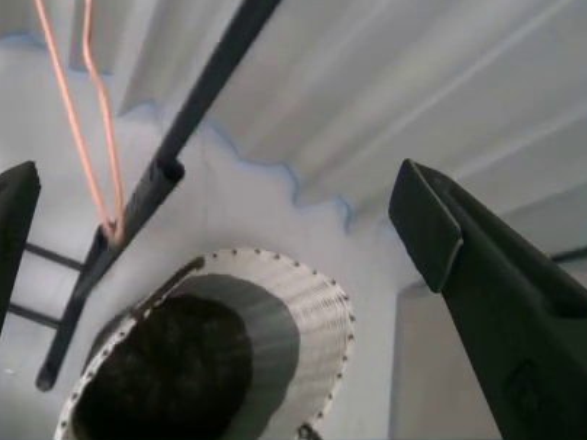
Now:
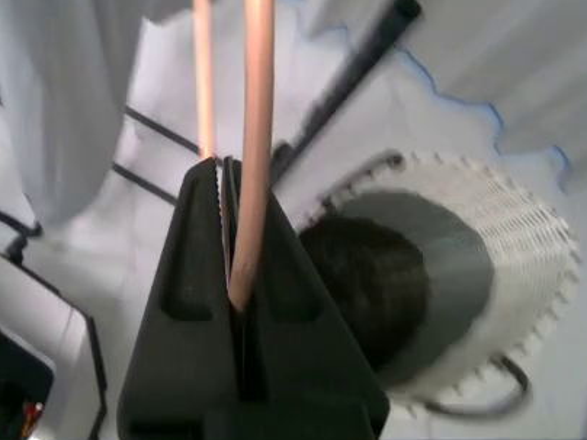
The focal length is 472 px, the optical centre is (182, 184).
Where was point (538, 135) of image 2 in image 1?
[323, 190]
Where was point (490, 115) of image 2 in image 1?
[286, 173]
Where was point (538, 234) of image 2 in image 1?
[325, 300]
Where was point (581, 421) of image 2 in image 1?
[385, 431]
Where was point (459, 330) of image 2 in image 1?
[278, 392]
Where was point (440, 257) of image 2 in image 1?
[257, 321]
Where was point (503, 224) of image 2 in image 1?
[299, 293]
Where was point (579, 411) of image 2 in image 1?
[382, 423]
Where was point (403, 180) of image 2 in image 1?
[210, 269]
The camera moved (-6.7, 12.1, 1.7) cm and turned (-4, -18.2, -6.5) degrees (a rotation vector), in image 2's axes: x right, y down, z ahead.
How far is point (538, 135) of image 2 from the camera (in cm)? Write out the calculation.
Match in image 1: (323, 190)
Lens distortion: small
With the camera's turn undone = (323, 190) rotated by (4, 18.2, 6.5) degrees = (510, 183)
Shift in y = 183 − 135 = 48 px
Pixels from centre = 183 − 184 = -1 px
Depth = (focal length × move down − pixels from centre × move ahead) ÷ shift = (472 × 12.1 − (-1) × 1.7) ÷ 48 = (5711.2 − (-1.7)) ÷ 48 = 5712.9 ÷ 48 = 119.0 cm
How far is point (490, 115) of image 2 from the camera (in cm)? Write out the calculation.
Match in image 1: (286, 173)
Lens distortion: small
With the camera's turn undone = (286, 173) rotated by (4, 18.2, 6.5) degrees = (465, 159)
Shift in y = 159 − 115 = 44 px
Pixels from centre = 159 − 184 = -25 px
Depth = (focal length × move down − pixels from centre × move ahead) ÷ shift = (472 × 12.1 − (-25) × 1.7) ÷ 44 = (5711.2 − (-42.5)) ÷ 44 = 5753.7 ÷ 44 = 130.8 cm
